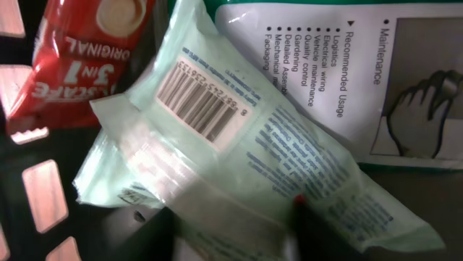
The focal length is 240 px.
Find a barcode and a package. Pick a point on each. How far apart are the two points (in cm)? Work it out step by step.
Barcode: at (200, 104), depth: about 7.8 cm
Package: at (90, 28), depth: about 7.1 cm
Gap in the image plane: about 3.9 cm
Depth gap = 7.8 - 7.1 = 0.7 cm
Distance = sqrt(gap in the image plane^2 + depth gap^2) = sqrt(3.9^2 + 0.7^2) = 4.0 cm
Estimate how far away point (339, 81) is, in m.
0.087
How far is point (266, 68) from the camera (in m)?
0.088
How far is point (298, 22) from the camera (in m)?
0.083
